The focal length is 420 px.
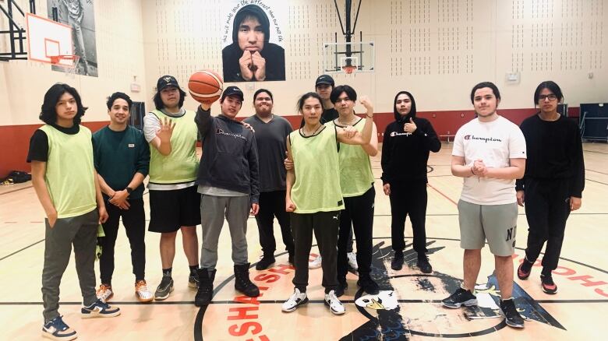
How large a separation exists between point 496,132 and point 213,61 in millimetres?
13509

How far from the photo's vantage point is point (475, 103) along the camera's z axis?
2842 millimetres

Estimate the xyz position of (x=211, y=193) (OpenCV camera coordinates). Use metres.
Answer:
(-0.72, 0.18, 3.22)

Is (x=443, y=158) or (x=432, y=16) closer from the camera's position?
(x=443, y=158)

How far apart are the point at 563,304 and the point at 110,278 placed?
3.60m

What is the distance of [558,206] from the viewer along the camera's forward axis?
3271mm

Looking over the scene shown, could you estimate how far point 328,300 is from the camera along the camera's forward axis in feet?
10.5

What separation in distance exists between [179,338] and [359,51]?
13063mm

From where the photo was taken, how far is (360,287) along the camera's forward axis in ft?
11.6

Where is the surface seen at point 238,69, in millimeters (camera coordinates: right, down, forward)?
(-2317, -3593, 14789)

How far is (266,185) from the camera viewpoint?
3.86 metres

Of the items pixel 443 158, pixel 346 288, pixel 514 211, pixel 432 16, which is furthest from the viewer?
pixel 432 16

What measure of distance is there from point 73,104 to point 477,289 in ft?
11.1

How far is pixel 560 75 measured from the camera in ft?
48.5

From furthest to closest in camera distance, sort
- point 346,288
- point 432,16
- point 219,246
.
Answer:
point 432,16 > point 219,246 > point 346,288

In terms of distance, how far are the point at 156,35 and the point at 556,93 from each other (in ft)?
48.1

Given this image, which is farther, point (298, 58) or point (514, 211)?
point (298, 58)

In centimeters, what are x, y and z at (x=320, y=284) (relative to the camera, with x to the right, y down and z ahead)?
(15, 101, 367)

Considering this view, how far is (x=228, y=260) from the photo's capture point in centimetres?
434

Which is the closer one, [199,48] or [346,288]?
[346,288]

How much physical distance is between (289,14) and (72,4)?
689cm

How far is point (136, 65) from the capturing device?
14641mm

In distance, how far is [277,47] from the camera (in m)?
14.8
